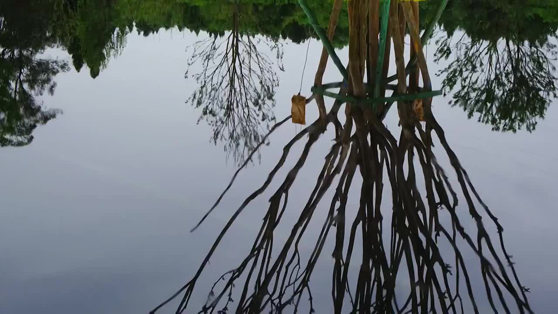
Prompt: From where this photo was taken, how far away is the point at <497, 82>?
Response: Approximately 301.5 cm.

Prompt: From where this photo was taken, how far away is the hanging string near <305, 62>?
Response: Approximately 252.8 cm.

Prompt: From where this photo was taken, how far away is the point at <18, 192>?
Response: Approximately 223.9 cm.

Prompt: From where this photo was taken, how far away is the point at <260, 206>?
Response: Approximately 212.3 cm.

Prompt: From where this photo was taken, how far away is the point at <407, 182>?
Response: Approximately 166.6 cm.

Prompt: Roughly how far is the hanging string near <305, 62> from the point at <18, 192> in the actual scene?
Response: Roughly 98.0 cm in a straight line.

